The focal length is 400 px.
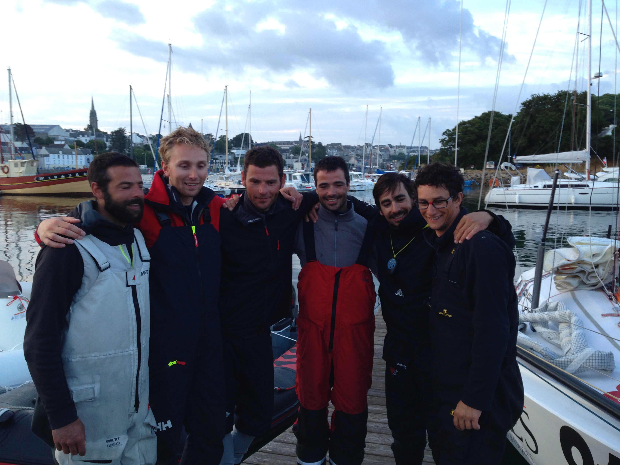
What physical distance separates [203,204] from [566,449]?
120 inches

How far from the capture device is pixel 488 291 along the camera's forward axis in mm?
1768

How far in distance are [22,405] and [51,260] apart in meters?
2.64

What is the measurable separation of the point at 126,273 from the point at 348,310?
128 cm

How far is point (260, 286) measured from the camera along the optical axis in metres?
2.45

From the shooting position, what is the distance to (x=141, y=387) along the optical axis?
1.95 metres

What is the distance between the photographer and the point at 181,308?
2.11 m

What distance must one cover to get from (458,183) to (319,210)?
963 mm

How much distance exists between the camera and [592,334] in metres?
3.79

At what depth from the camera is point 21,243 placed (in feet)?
58.7

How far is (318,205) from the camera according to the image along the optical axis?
2.74 m

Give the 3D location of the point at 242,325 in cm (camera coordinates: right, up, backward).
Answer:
(-41, -56, -239)

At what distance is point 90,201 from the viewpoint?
1.94m

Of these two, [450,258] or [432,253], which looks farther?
[432,253]

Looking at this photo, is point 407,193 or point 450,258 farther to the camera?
point 407,193

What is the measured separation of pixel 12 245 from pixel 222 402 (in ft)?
65.1

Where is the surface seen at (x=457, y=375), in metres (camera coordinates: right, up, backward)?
(0.73, -0.71, -1.97)

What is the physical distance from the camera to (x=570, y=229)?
2155cm

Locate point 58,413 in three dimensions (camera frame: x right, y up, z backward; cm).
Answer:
(-107, -77, -168)

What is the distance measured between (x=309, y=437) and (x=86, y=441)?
4.30ft

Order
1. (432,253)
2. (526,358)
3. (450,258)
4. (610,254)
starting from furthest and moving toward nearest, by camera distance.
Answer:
(610,254)
(526,358)
(432,253)
(450,258)

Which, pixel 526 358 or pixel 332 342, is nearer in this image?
pixel 332 342

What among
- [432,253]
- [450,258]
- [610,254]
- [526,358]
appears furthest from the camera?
[610,254]
